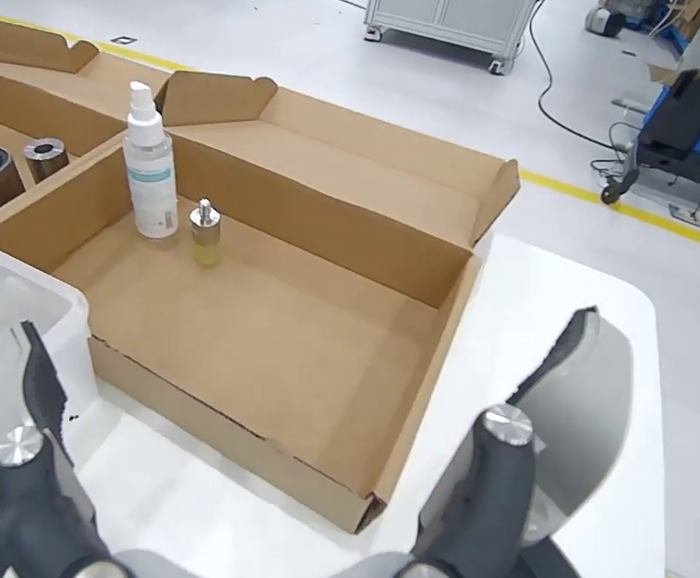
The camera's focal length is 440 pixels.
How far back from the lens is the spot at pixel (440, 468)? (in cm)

31.5 cm, roughly.

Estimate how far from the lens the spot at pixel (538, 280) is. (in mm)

Estimated at 477 mm.

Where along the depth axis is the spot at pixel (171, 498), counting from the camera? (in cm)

Its depth is about 25.7 cm.

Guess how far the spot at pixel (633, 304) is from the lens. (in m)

Estimated at 0.473 m.

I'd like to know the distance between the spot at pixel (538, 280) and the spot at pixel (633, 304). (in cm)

The distance is about 9.5 cm.

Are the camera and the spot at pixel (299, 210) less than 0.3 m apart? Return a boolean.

False

